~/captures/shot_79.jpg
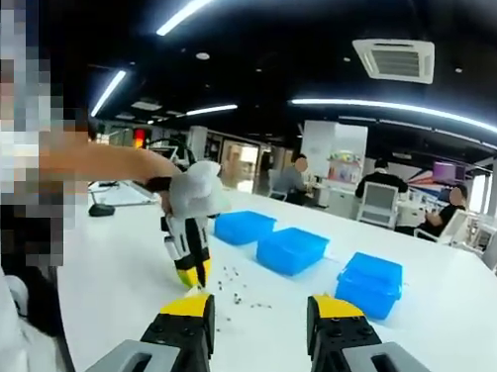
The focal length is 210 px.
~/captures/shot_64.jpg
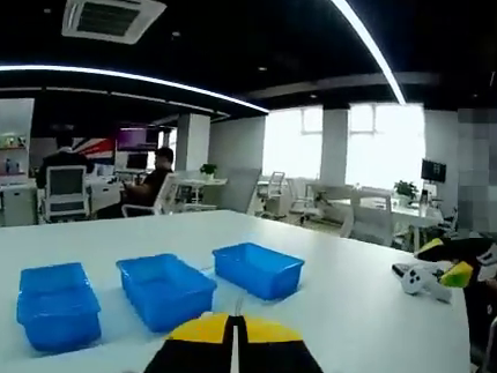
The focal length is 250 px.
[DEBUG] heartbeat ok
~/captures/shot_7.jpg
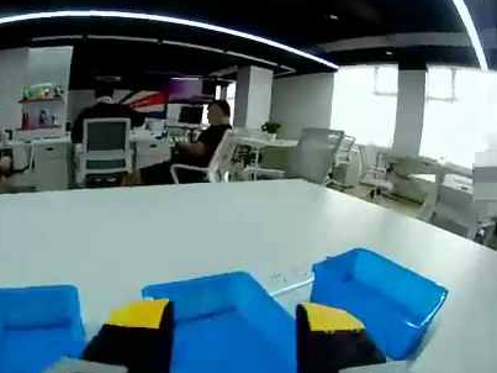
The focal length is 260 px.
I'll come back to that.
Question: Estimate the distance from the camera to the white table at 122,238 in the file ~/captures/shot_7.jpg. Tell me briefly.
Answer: 0.46 m.

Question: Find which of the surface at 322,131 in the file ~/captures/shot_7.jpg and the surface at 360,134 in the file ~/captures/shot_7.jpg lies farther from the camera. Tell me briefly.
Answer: That would be the surface at 360,134 in the file ~/captures/shot_7.jpg.

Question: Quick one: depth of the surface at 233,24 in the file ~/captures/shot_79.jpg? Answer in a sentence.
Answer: The surface at 233,24 in the file ~/captures/shot_79.jpg sits about 1.97 m away.

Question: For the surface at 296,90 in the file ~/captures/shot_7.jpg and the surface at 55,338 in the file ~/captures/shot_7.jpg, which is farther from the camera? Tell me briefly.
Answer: The surface at 296,90 in the file ~/captures/shot_7.jpg lies farther out.

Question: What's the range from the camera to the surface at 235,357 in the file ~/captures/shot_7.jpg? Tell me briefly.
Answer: 0.23 m, roughly.

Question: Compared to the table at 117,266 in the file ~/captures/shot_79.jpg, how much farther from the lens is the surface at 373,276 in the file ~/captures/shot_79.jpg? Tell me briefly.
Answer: 0.07 m more distance.

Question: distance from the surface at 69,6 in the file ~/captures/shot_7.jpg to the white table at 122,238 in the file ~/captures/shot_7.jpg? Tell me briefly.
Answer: 3.69 m

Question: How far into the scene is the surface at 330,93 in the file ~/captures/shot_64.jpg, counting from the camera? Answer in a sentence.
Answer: The camera is 4.16 m from the surface at 330,93 in the file ~/captures/shot_64.jpg.

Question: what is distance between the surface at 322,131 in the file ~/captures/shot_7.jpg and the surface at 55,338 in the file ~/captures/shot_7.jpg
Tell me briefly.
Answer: Somewhere around 1.61 m.

